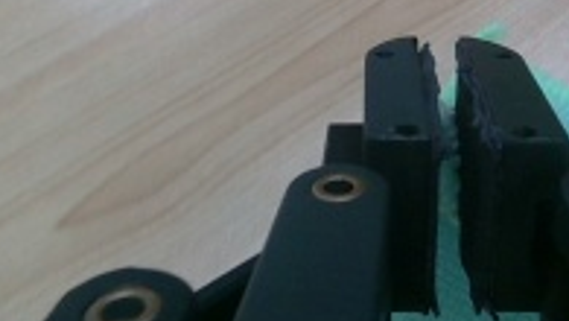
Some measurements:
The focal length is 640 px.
1. For the surface at column 366, row 18 and the surface at column 83, row 302, which is farther from the camera? Reply in plain English.
The surface at column 366, row 18 is the farther one.
2. how far apart the surface at column 345, row 267 and the surface at column 316, row 147
[millimeters] Reply in plain English.
I'd say 109 millimeters.
3. camera to the surface at column 304, row 264 distance pls
[millimeters] Reply in plain English.
Maybe 68 millimeters.
4. How far from the camera would you say the surface at column 517, row 249 is? [millimeters] Reply in plain English.
The camera is 86 millimeters from the surface at column 517, row 249.
5. Tell me how far into the scene the surface at column 345, row 267 sits, measured from the camera. [millimeters] Reply in plain English.
Looks like 67 millimeters.
